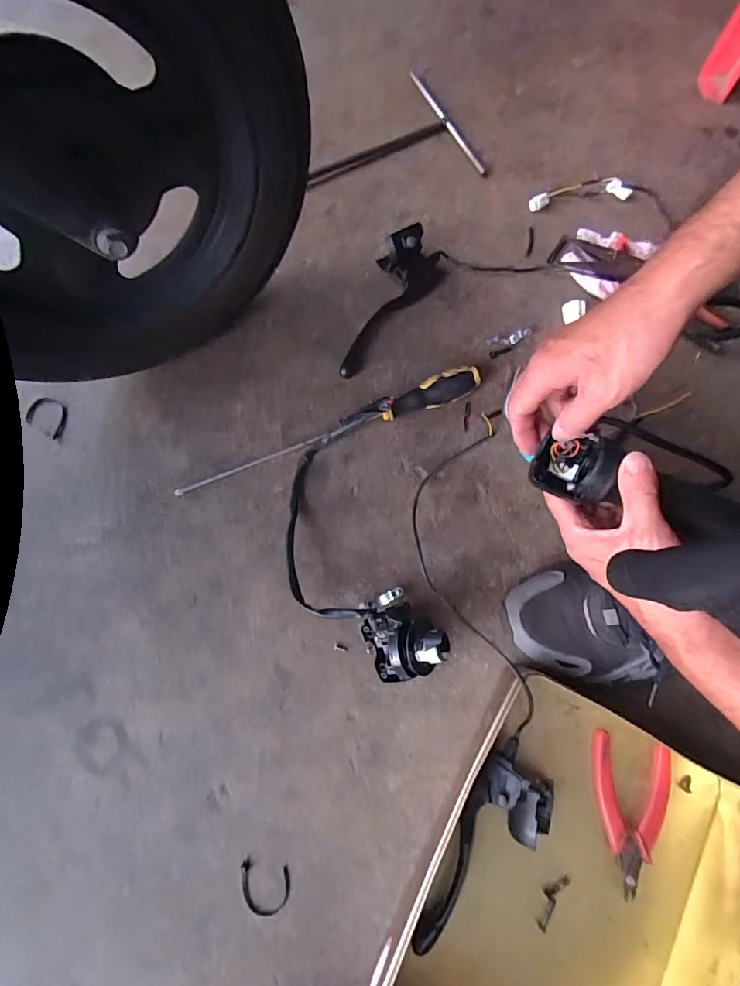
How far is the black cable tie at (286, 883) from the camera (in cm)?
39.7
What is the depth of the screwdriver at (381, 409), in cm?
48.6
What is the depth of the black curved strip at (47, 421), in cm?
52.1
